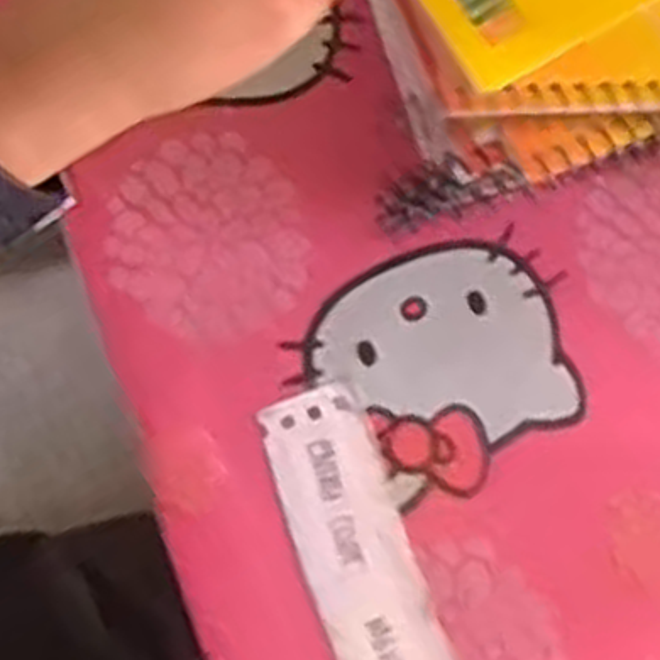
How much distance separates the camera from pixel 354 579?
397mm

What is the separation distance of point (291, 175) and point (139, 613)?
0.175 m

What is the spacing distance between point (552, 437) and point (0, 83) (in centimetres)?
19.5

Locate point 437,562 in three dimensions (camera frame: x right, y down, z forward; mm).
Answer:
(32, 69, 396)

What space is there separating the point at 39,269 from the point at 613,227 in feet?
3.385

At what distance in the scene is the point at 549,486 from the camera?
400 mm

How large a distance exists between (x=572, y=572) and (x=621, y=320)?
0.079 m

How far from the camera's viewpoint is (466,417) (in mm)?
407

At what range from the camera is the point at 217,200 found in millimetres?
422

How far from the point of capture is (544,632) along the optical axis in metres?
0.391

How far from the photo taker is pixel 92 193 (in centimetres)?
42.3

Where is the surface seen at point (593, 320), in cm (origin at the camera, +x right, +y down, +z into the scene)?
(8.4, -0.3, 41.1)

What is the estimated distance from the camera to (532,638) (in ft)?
1.280

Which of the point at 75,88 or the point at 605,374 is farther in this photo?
the point at 605,374

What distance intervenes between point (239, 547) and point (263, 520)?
0.010m

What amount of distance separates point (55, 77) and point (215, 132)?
4.44 inches

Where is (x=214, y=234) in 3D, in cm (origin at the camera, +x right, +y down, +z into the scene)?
(-3.7, -3.1, 42.0)

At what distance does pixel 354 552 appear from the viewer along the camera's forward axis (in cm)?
39.9

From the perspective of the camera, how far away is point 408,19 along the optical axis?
339 mm
